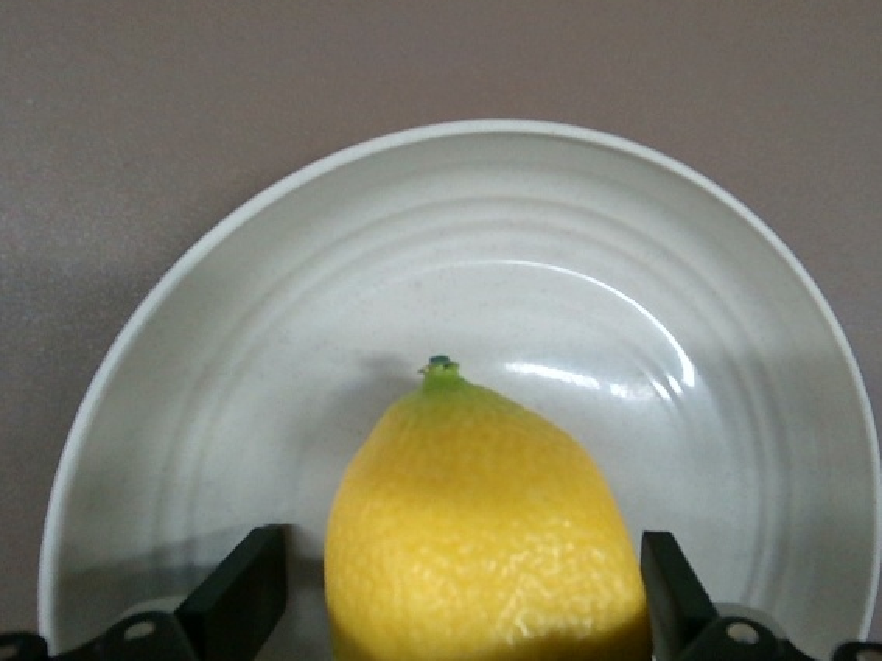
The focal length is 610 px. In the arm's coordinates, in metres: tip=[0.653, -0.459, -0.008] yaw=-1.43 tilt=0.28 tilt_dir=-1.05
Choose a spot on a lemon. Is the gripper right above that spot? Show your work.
Lemon: pixel (481, 559)
Where the gripper would land: (464, 559)
Offset right in the image ≈ -0.010 m (measured in the arm's xy plane; from this camera angle, the point appears right of the landing spot)
Offset up in the image ≈ 0.023 m
Image right, in the arm's axes = (cos(yaw), sin(yaw)) = (cos(-1.43), sin(-1.43)) = (0.140, -0.990)
Image up, in the arm's axes = (-sin(yaw), cos(yaw)) = (0.990, 0.140)
Move = offset right × image right + offset up × image up = -0.010 × (0.140, -0.990) + 0.023 × (0.990, 0.140) = (0.021, 0.013) m
Target = tip + move = (0.653, -0.459) + (0.021, 0.013) = (0.674, -0.446) m
Distance to move = √(0.021² + 0.013²) = 0.025 m
Lined up (within 0.02 m)? 0.025 ≥ 0.02, so no
